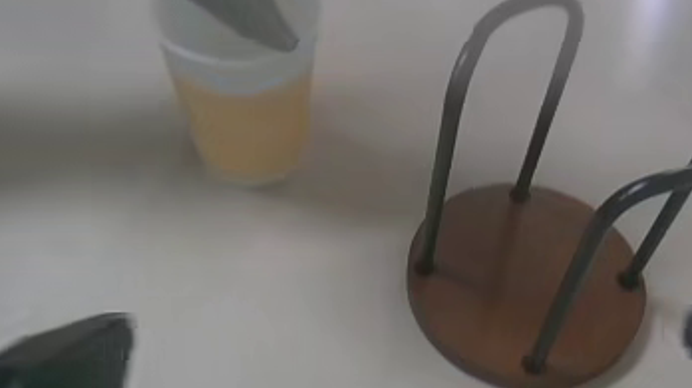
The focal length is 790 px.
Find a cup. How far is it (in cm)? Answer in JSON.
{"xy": [241, 90], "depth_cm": 32.0}
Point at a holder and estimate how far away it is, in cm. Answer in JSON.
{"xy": [525, 275], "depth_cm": 34.4}
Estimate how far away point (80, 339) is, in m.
0.086
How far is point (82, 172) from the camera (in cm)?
37.9
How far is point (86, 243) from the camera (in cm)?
35.6
